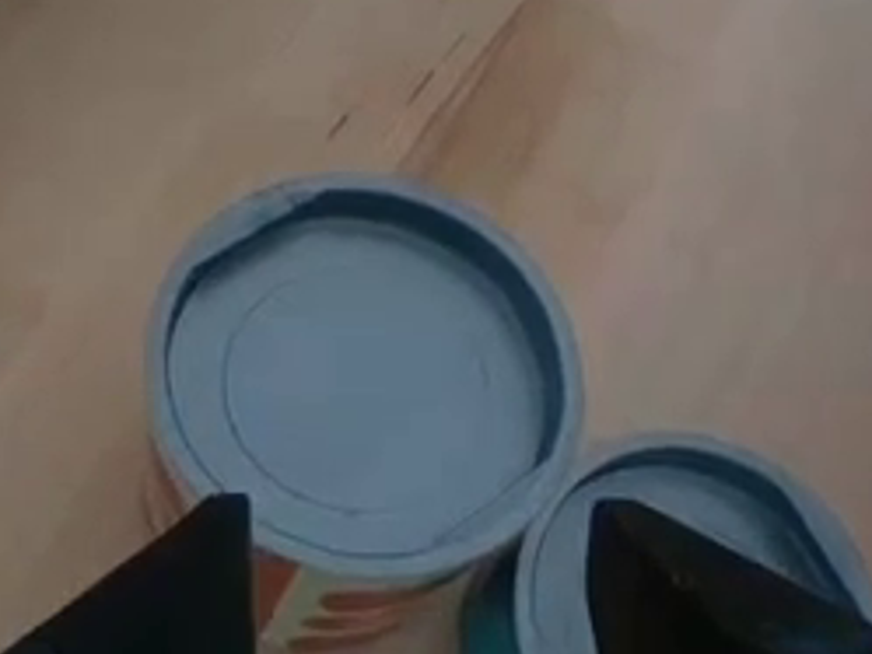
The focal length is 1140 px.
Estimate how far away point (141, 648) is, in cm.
7.3
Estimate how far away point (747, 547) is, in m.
0.200
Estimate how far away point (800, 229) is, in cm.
26.5
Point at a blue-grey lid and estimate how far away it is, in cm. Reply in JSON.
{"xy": [365, 351], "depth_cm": 17.6}
